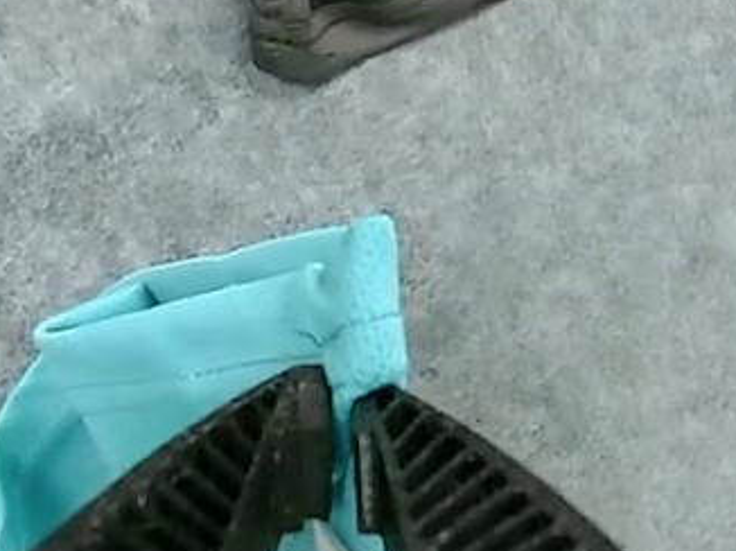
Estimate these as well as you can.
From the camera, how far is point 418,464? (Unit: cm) 11.4 cm
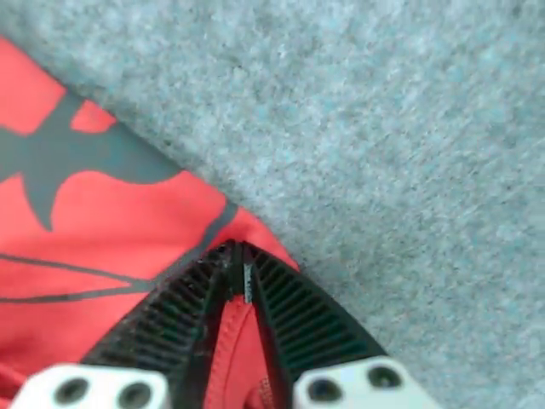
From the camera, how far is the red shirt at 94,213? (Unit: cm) 10.4 cm
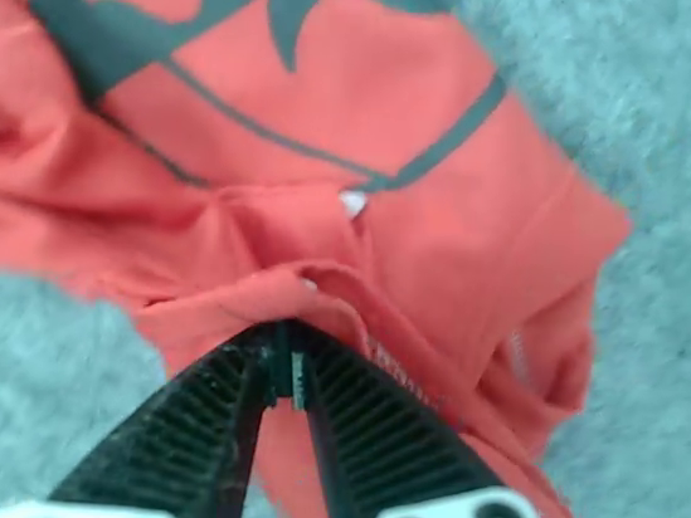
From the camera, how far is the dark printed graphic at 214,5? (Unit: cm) 12.4 cm
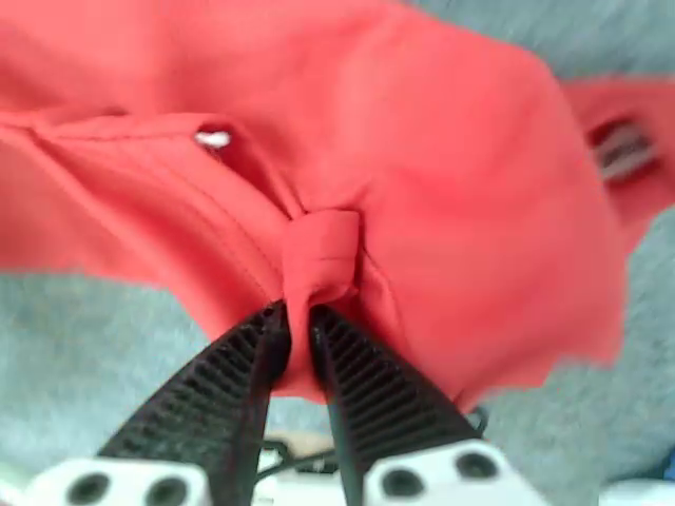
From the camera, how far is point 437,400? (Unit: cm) 9.4 cm
